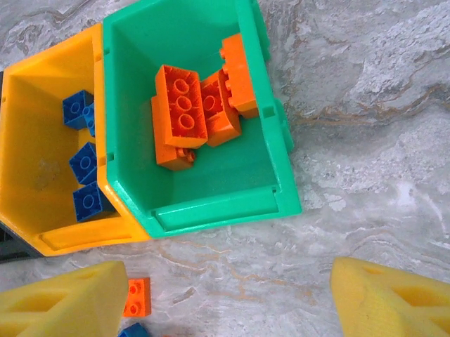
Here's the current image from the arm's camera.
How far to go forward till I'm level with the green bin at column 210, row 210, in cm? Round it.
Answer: 10 cm.
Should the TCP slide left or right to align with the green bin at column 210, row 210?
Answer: Left.
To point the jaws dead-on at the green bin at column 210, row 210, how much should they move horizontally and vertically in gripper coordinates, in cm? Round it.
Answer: 1 cm left, 4 cm down.
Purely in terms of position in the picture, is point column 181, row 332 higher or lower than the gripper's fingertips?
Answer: Lower.
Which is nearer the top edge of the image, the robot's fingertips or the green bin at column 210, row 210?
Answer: The green bin at column 210, row 210.
